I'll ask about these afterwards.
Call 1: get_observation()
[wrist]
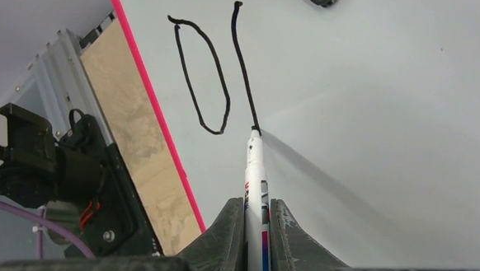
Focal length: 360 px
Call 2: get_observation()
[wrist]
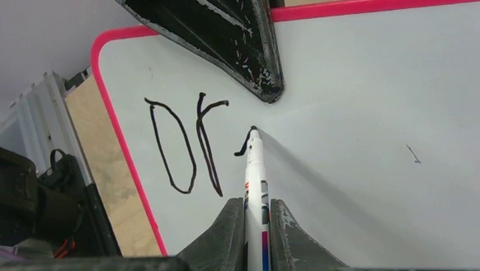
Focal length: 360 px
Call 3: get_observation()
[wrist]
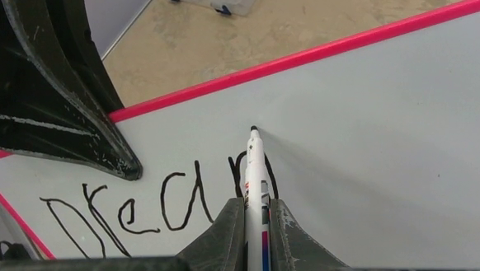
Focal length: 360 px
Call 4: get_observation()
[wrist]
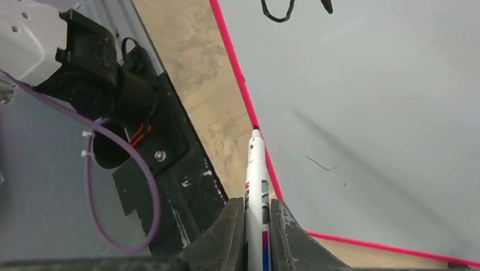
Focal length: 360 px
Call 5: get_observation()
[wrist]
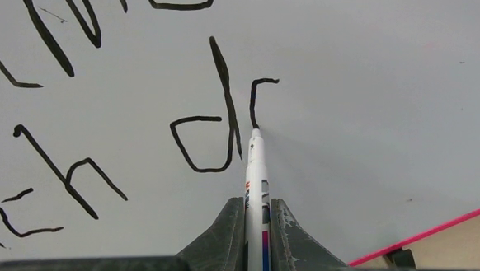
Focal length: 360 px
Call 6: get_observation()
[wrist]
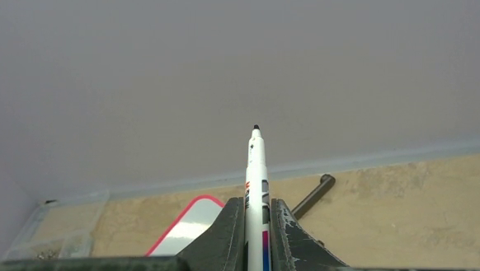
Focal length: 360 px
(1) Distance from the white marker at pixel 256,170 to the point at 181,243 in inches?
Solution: 15.6 inches or so.
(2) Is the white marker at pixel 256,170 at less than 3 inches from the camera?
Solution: no
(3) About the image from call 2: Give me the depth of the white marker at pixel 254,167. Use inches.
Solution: It's 5.9 inches away.
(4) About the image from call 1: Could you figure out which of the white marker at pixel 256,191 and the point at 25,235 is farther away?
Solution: the point at 25,235
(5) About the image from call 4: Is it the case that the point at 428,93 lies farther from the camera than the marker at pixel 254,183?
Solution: yes
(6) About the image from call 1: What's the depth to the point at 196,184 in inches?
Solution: 9.1 inches, roughly.
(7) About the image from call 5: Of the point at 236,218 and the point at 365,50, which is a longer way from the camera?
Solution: The point at 365,50 is the farther one.
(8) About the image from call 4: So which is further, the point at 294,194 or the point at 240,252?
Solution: The point at 294,194, it's more distant.
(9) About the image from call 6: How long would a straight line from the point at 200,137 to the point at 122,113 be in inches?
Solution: I get 6.4 inches.
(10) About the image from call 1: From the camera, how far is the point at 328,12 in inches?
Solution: Approximately 5.5 inches.
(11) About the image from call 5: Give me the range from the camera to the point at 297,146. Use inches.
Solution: I'd say 7.7 inches.
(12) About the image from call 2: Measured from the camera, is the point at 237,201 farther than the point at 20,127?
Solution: no
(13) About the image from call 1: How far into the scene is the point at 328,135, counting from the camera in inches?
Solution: Close to 6.4 inches.
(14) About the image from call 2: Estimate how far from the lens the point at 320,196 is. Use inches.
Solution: Somewhere near 7.1 inches.
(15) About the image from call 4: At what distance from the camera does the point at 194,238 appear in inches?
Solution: Approximately 15.2 inches.
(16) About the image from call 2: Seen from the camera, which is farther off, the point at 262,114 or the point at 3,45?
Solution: That's the point at 3,45.
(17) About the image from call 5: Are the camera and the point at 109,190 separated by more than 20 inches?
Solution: no
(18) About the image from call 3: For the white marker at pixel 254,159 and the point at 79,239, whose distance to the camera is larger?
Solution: The point at 79,239 is farther.
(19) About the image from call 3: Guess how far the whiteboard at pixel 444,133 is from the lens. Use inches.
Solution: The camera is 6.2 inches from the whiteboard at pixel 444,133.
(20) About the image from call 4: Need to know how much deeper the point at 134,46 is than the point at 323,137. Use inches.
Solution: The gap is 11.6 inches.
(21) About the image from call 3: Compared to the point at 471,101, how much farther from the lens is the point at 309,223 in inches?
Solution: By about 1.8 inches.
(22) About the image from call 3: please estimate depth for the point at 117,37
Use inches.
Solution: It's roughly 27.2 inches from the lens.
